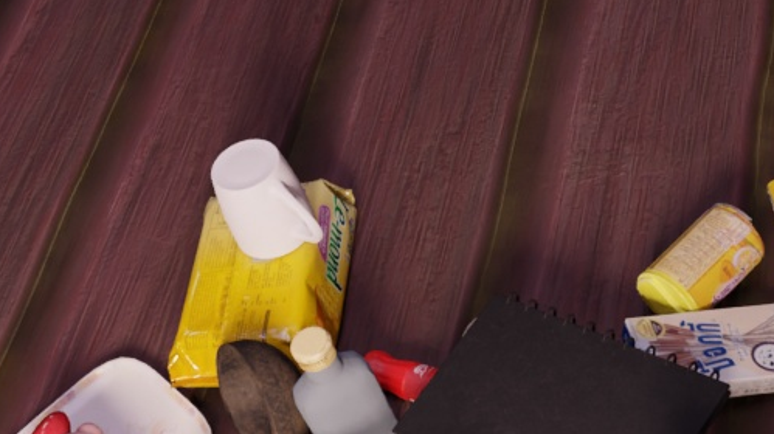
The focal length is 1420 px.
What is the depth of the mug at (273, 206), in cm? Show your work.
Edge pixels: (235, 143), (287, 254)
Physical size ≈ 11.7 cm
Size in the image = √((287 − 235)² + (254 − 143)²) = 123 px
Depth = focal length × physical size ÷ size in the image = 1420 × 11.7 ÷ 123 = 135.1 cm
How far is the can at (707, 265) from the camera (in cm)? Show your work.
Edge pixels: (655, 312), (750, 218)
Physical size ≈ 11.9 cm
Size in the image = √((750 − 655)² + (312 − 218)²) = 134 px
Depth = focal length × physical size ÷ size in the image = 1420 × 11.9 ÷ 134 = 126.1 cm
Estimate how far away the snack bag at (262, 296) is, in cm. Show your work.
Edge pixels: (216, 198), (216, 388)
Physical size ≈ 18.7 cm
Size in the image = 388 − 198 = 190 px
Depth = focal length × physical size ÷ size in the image = 1420 × 18.7 ÷ 190 = 139.8 cm
